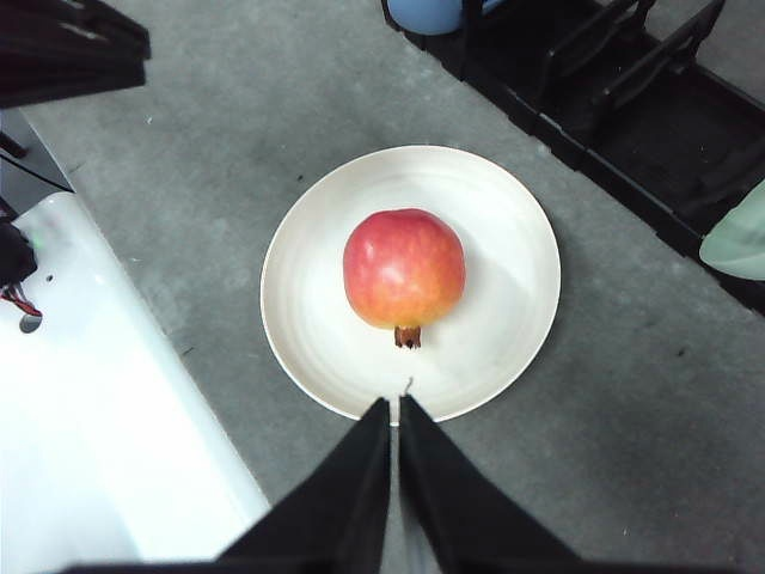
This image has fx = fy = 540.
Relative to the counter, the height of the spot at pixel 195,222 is zero centimetres.
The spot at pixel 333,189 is two centimetres above the counter.
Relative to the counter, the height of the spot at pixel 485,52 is two centimetres.
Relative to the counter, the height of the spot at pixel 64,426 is zero centimetres.
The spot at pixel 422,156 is two centimetres above the counter.
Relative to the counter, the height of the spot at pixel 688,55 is three centimetres.
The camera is thirty-five centimetres above the counter.
